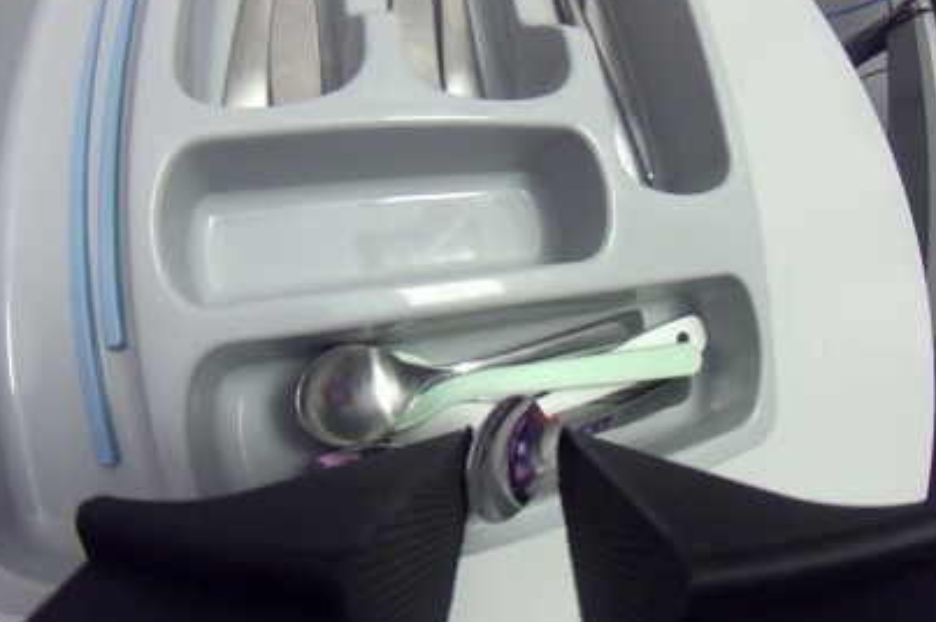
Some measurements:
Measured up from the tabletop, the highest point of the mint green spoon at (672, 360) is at 0.7 inches.
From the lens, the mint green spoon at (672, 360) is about 7.5 inches away.
